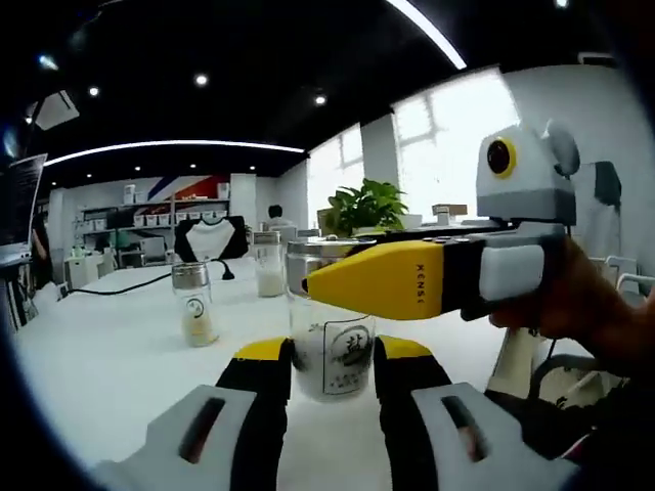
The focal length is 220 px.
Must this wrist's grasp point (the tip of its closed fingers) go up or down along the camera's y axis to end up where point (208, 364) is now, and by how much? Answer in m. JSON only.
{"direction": "down", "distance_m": 0.061}

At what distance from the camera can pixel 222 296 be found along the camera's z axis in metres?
0.382

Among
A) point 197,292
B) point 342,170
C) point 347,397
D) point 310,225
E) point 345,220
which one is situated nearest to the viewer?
point 347,397

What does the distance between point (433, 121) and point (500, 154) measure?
2756 mm

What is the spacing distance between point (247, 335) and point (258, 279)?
169 millimetres

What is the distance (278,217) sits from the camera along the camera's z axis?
9.501 ft

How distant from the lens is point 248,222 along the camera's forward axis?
16.062 ft

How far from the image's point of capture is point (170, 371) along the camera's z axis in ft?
0.411

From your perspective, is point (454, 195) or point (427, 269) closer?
point (427, 269)

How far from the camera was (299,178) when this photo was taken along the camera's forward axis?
469.5 centimetres

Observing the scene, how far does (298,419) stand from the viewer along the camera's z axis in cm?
10.0

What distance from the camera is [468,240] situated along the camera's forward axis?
2.60 inches

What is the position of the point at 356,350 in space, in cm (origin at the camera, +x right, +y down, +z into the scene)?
(1.0, 4.9, 9.1)

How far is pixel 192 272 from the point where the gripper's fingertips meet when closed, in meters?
0.157

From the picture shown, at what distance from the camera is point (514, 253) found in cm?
5.7

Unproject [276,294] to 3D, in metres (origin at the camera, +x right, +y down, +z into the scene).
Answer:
(-0.106, 0.092, 0.381)

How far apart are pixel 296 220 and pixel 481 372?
4.911m

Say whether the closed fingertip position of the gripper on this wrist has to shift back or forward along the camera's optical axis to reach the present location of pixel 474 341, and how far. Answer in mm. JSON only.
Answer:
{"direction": "forward", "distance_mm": 43}

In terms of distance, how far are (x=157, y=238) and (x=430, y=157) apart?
480.6 centimetres

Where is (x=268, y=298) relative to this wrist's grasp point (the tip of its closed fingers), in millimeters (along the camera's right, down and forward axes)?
(-118, 48, 249)

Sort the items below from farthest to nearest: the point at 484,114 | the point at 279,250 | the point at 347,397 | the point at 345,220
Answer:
the point at 484,114, the point at 345,220, the point at 279,250, the point at 347,397

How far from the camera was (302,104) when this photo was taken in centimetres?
293.8

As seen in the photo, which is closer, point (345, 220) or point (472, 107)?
point (345, 220)

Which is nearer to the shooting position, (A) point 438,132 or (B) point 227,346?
(B) point 227,346

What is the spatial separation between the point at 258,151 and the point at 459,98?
432.8cm

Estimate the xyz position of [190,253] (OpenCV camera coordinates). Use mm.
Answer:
(-817, 51, 1030)

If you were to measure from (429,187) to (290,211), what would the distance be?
353.9 centimetres
